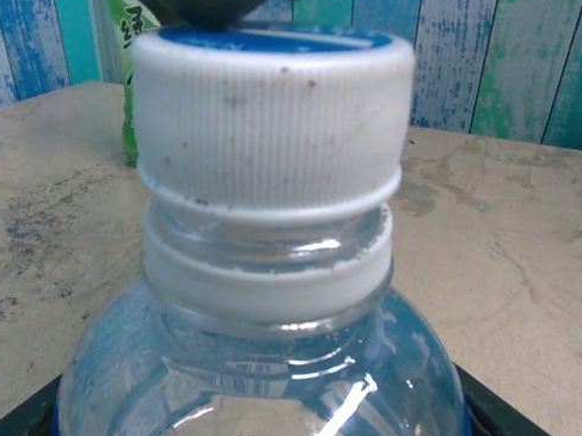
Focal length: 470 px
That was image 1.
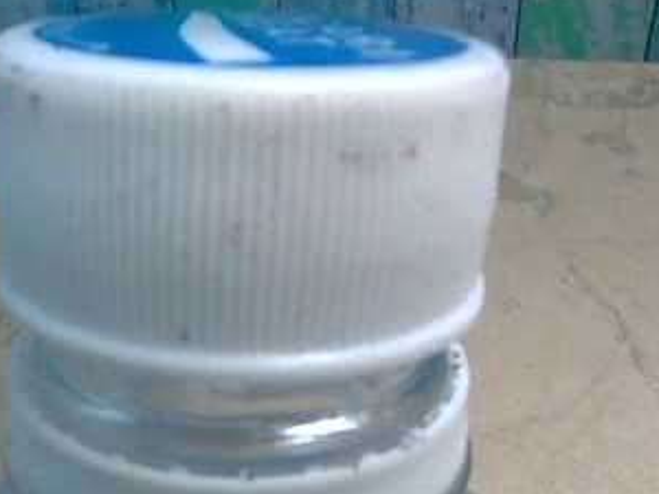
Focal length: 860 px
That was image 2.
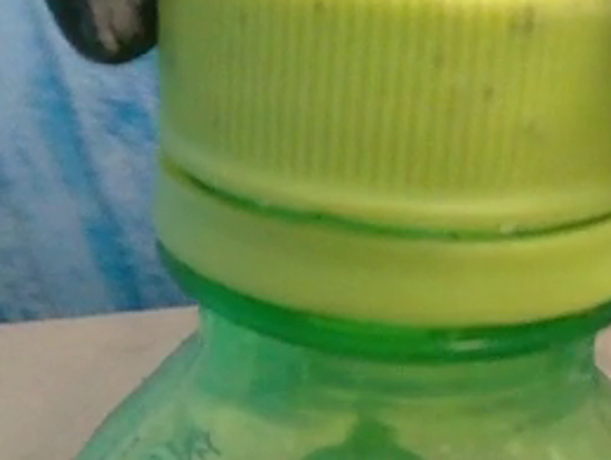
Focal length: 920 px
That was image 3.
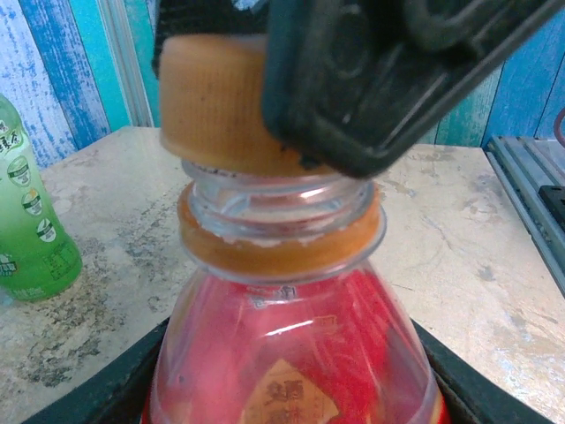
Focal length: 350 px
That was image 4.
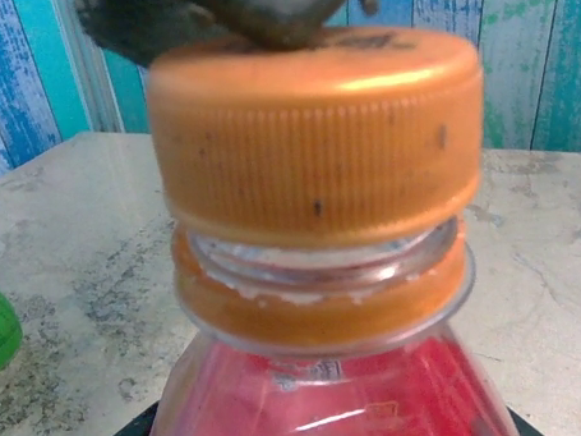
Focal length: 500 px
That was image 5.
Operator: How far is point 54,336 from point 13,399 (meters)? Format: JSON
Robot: {"answer_m": 0.056}
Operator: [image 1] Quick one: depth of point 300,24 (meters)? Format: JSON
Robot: {"answer_m": 0.616}
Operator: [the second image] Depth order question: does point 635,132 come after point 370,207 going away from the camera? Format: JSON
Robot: {"answer": true}
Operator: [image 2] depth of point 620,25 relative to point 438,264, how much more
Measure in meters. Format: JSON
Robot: {"answer_m": 0.545}
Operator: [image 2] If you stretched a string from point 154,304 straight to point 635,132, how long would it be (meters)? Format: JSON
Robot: {"answer_m": 0.441}
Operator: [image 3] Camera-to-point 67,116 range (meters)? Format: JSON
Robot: {"answer_m": 0.747}
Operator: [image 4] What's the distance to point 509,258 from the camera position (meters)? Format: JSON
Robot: {"answer_m": 0.344}
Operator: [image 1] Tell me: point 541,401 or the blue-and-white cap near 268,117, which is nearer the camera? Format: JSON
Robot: {"answer": "blue-and-white cap near 268,117"}
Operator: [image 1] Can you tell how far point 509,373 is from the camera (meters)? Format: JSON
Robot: {"answer_m": 0.228}
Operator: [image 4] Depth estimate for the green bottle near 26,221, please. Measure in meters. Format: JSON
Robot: {"answer_m": 0.284}
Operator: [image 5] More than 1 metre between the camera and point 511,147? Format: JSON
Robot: {"answer": false}
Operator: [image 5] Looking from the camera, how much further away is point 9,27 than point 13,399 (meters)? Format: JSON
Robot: {"answer_m": 0.358}
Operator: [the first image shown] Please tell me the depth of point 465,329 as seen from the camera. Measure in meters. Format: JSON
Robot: {"answer_m": 0.254}
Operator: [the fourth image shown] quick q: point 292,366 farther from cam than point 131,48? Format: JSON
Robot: {"answer": false}
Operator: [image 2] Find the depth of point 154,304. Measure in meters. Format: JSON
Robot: {"answer_m": 0.042}
